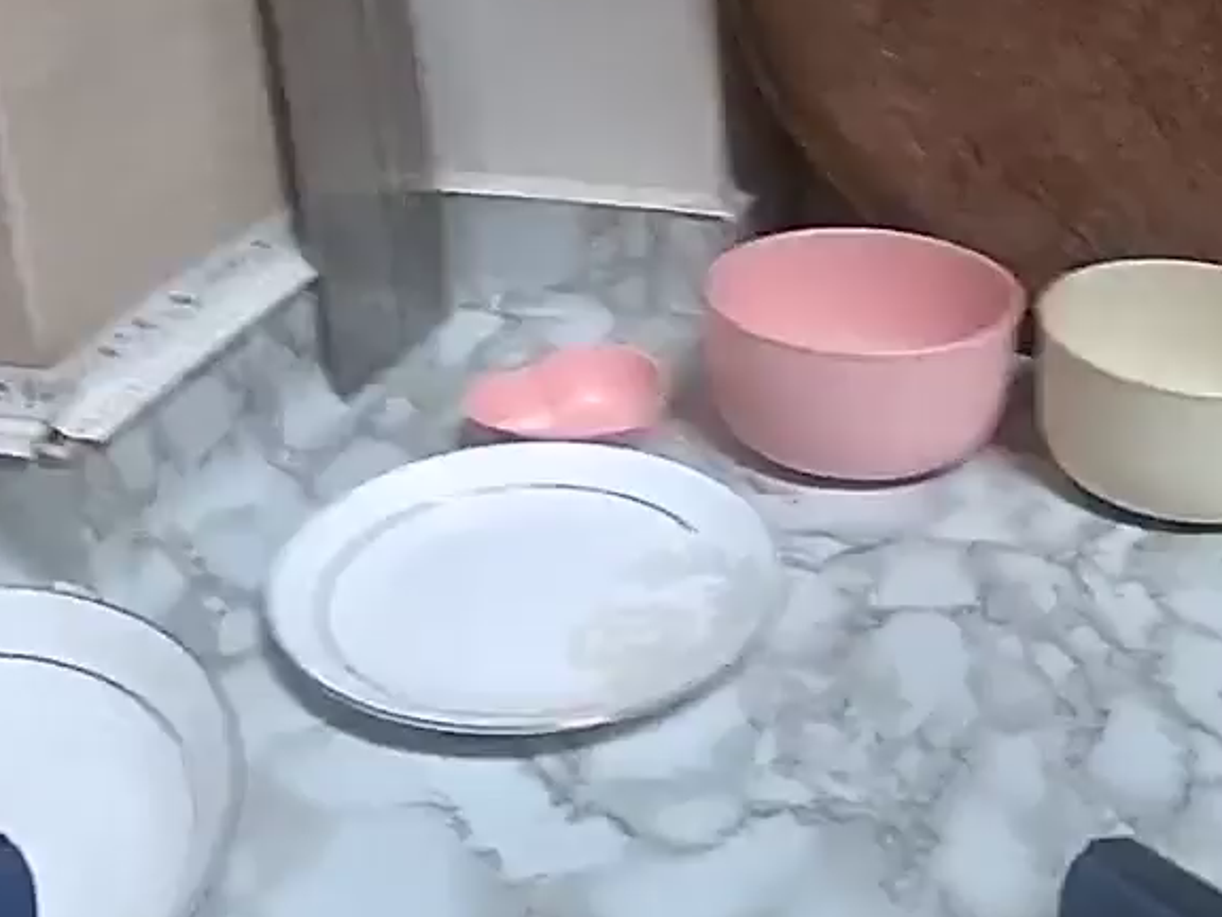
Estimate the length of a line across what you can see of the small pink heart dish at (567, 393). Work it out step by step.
Physical span ~ 7.2 cm
Edges: (469, 391), (667, 391)
Apparent span = 667 - 469 = 198 px
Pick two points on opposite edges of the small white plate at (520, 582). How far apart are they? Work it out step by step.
Physical span ~ 15.8 cm
Edges: (263, 615), (784, 578)
Apparent span = sqrt((784 - 263)**2 + (615 - 578)**2) = 522 px
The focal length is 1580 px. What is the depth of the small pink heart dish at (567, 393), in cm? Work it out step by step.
Depth = focal length * physical span / apparent span = 1580 * 7.2 / 198 = 57.5 cm
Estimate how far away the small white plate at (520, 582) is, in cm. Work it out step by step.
Depth = focal length * physical span / apparent span = 1580 * 15.8 / 522 = 47.8 cm
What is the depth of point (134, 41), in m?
0.497
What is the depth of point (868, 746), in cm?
42.2
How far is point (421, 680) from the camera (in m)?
0.455
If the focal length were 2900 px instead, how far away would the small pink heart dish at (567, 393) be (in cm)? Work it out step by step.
Depth = focal length * physical span / apparent span = 2900 * 7.2 / 198 = 105.5 cm
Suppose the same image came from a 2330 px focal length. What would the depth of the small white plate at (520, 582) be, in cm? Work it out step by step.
Depth = focal length * physical span / apparent span = 2330 * 15.8 / 522 = 70.5 cm
